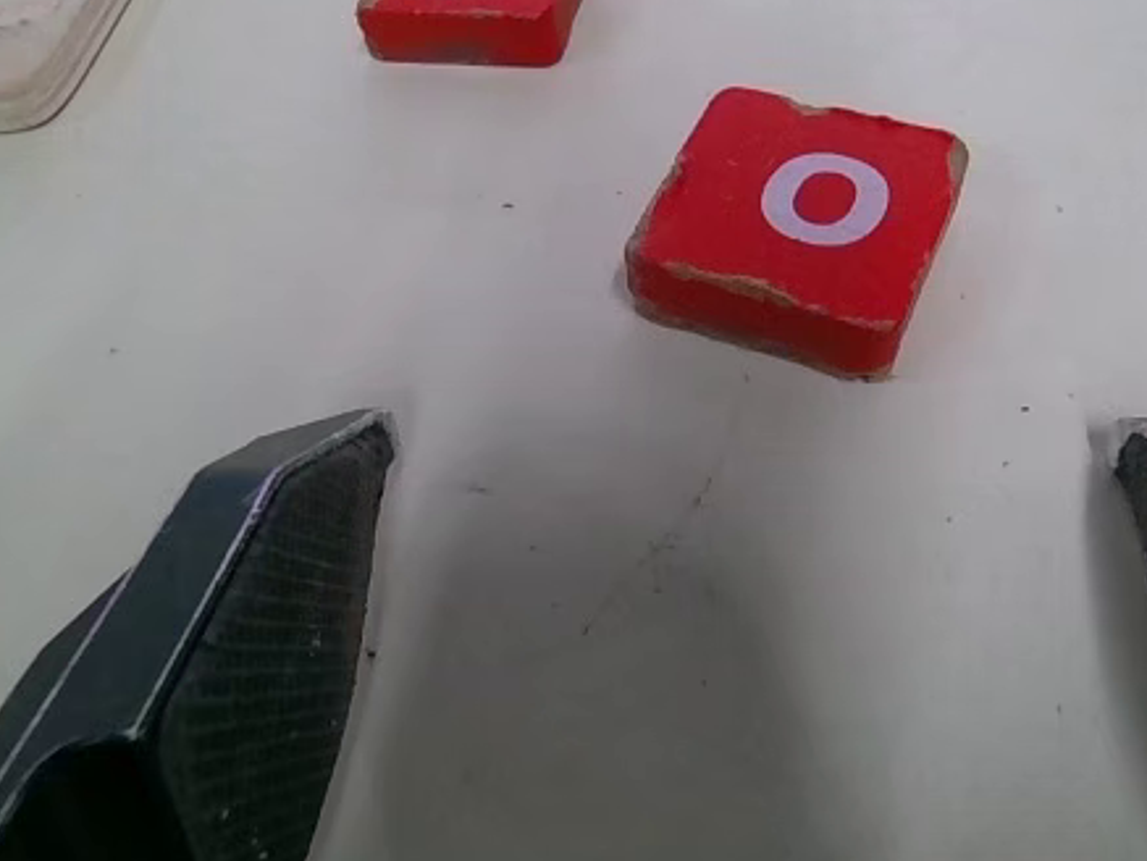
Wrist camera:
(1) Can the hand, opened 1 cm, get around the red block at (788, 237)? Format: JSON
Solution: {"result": false}
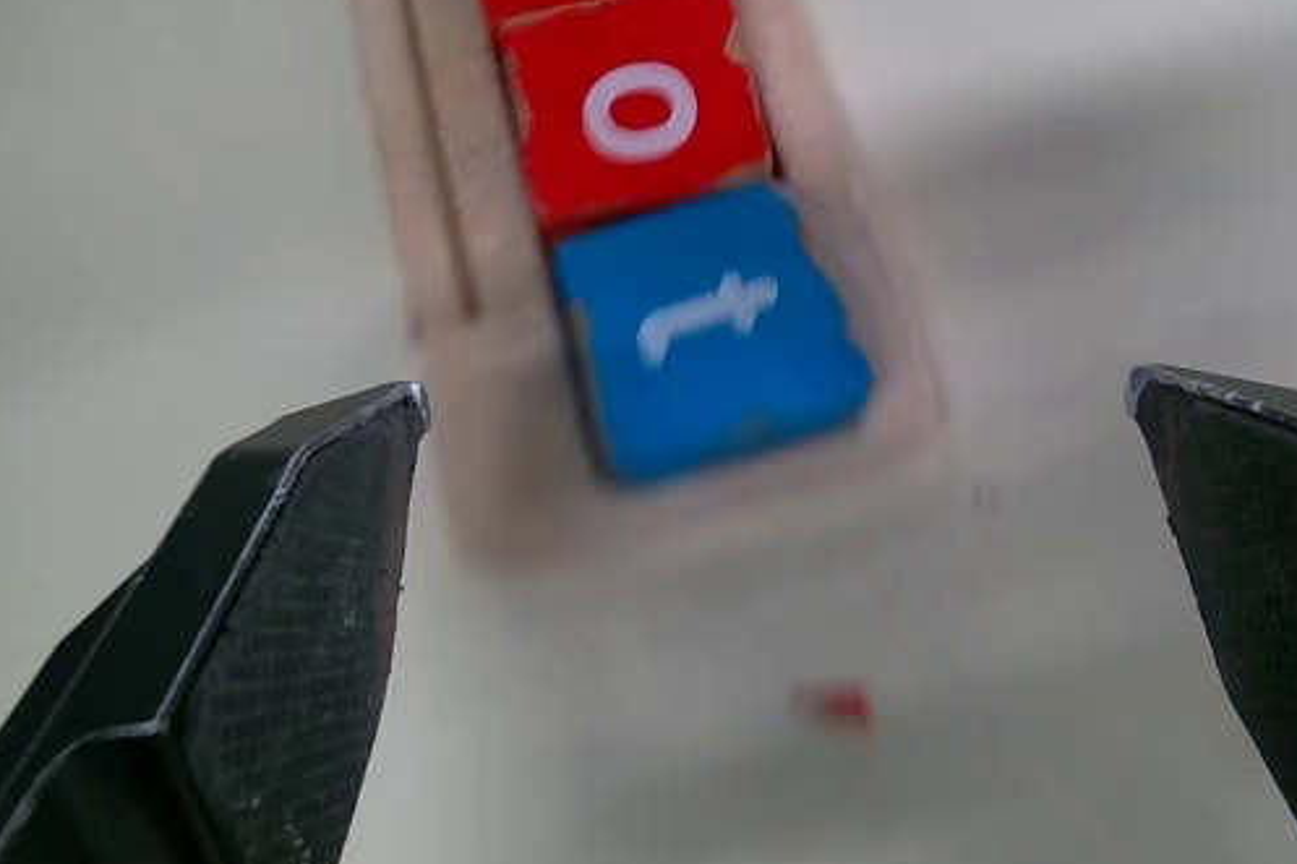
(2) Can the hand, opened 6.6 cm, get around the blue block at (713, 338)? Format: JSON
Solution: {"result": true}
